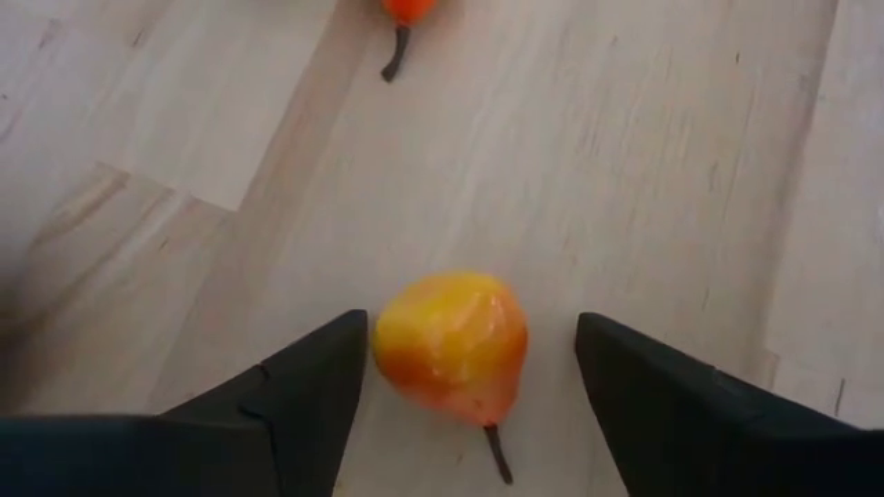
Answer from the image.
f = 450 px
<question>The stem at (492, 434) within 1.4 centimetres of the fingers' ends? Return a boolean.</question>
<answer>False</answer>
